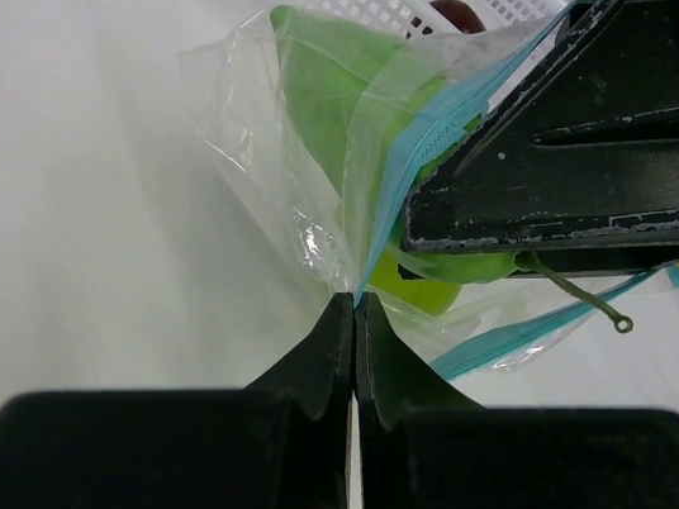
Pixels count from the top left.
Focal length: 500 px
From where this photo was taken, how far away is point [9, 323]? Roughly is fine. Tell me briefly.
It's about 216 millimeters away.
Depth-wise, which is further back, point [264, 118] or point [9, 81]? Tell me briefly.
Point [264, 118].
Distance from point [349, 390] to point [195, 74]? Roughly is fine. Tell me briefly.
Close to 304 millimeters.
So how far away from us is point [229, 31] in this picture? Roughly is fine. Tell me briefly.
Looks like 380 millimeters.
Roughly how far is point [9, 81] from point [82, 196] in the actual scene? Roughly is fine. Tell me briefly.
Around 79 millimeters, point to point.
